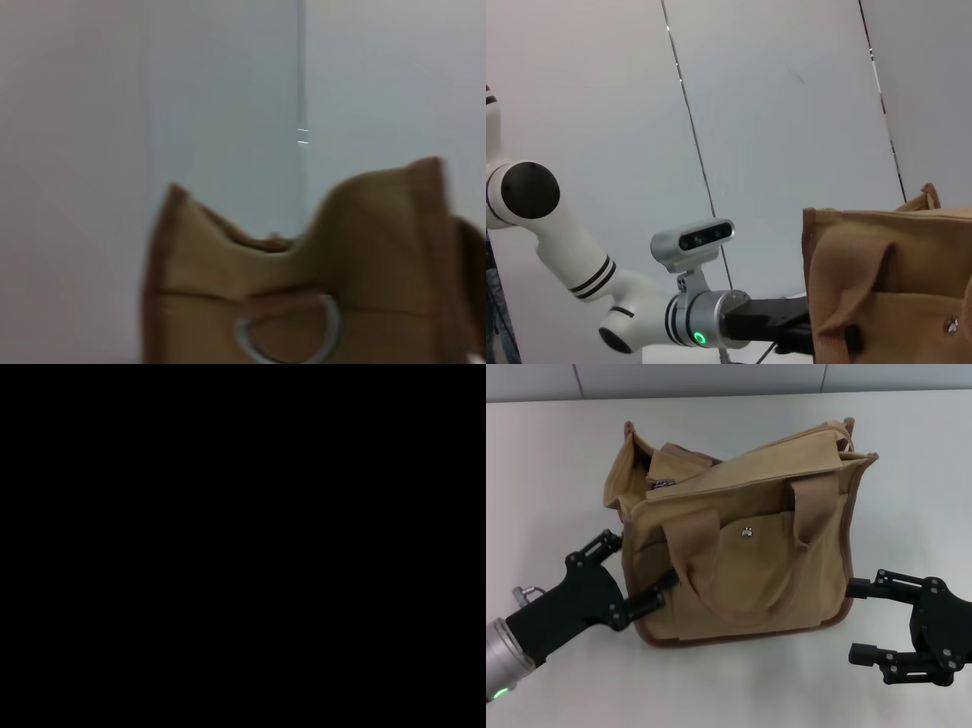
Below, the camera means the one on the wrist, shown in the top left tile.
Pick the nearer of pixel 116,258 and pixel 334,156. Answer: pixel 116,258
Which lies at the greater depth: pixel 356,73 or pixel 143,100? Answer: pixel 356,73
What is the depth value of pixel 165,77 in metres? Just the number. Answer: 0.675
the camera and pixel 252,57 more than 2 m apart? Answer: no
For this image, determine the depth of pixel 257,34. Give it in metres. Just the number. Answer: 0.884
Kindly provide the distance between pixel 116,258 and pixel 143,100. Give it in metres. Just the number. Answer: 0.217
